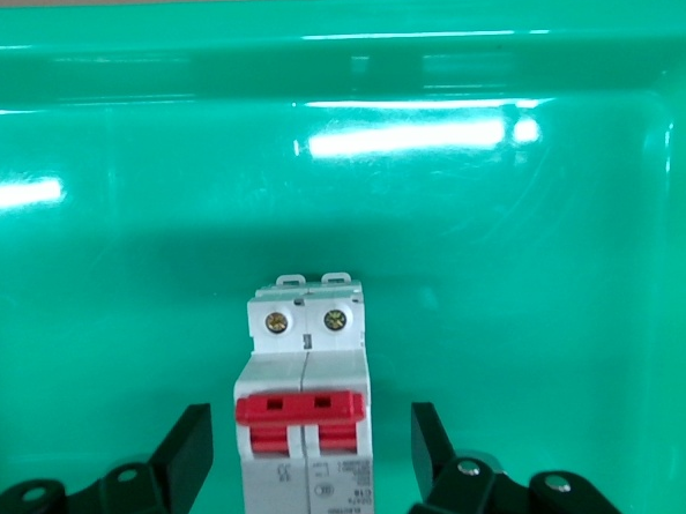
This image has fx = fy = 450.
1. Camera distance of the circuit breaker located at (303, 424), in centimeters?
11.8
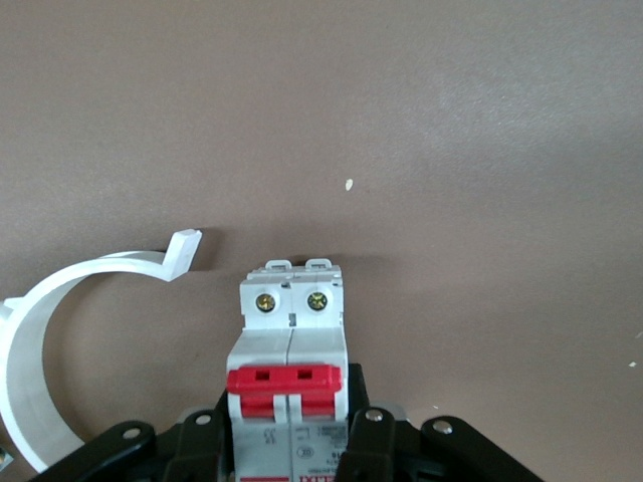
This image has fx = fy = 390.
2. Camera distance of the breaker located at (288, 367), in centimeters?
11.5
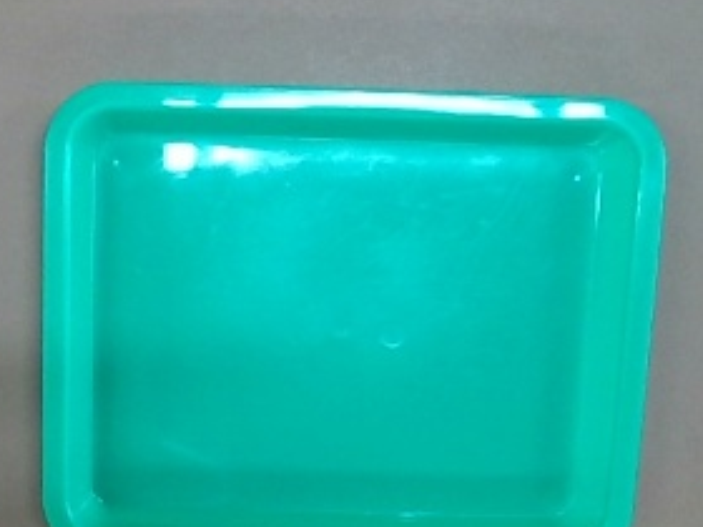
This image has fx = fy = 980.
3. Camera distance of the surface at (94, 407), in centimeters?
53.8
